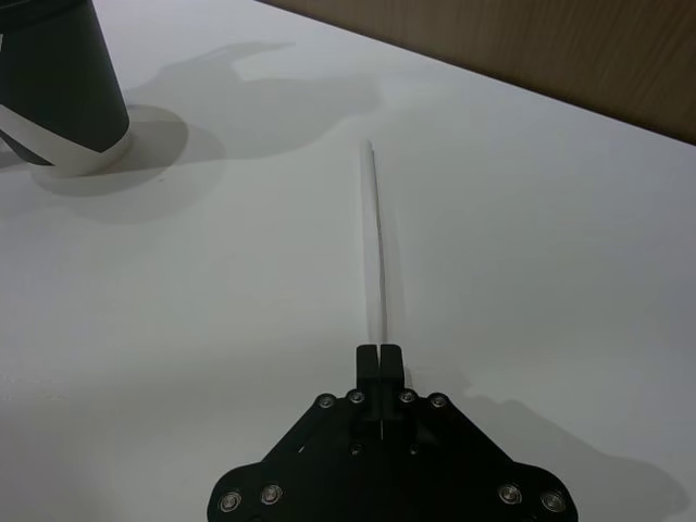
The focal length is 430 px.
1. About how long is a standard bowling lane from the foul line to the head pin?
A standard bowling lane is about 18 metres (60 feet) from the foul line to the head pin.
2. Is the point at (73, 413) more distant from the camera than 23 centimetres? Write 1 for yes and 0 for no.
0
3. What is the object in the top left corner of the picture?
A dark green and white cup
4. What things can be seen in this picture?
Black gripper, thin white stick, dark green and white cup, white surface, brown wood-grain panel
5. i need the depth for the cup at (56, 87)
Round it. Spell it out.
Twenty-one centimetres.
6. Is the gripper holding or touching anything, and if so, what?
The gripper's jaws appear to be holding one end of a thin white stick that looks like a wrapped straw.
7. Estimate the distance from the camera to the straw at (376, 239). Round it. Spell it out.
Twenty-three centimetres.
